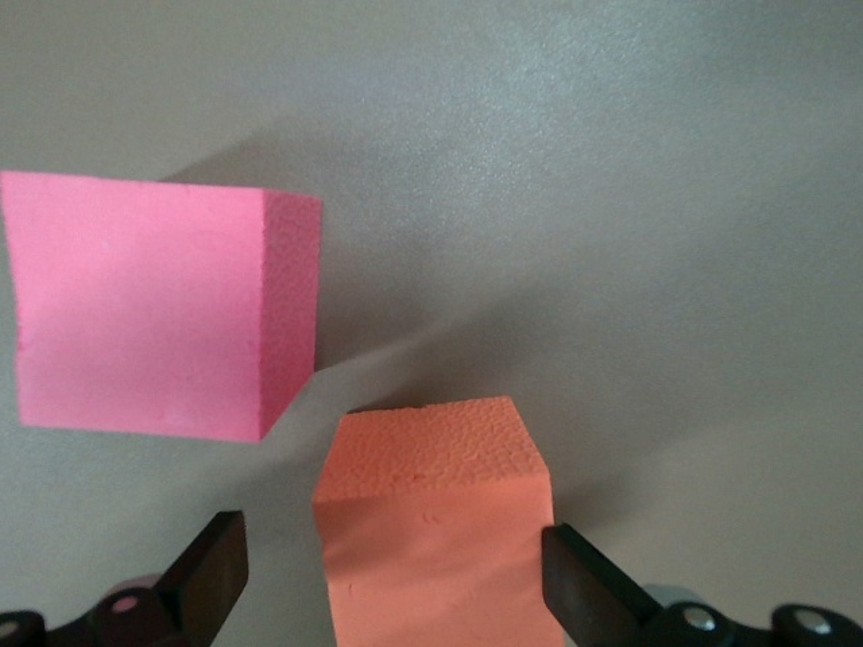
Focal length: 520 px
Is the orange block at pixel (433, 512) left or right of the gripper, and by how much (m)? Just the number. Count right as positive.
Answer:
0.010
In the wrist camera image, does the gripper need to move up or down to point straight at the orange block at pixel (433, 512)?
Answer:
up
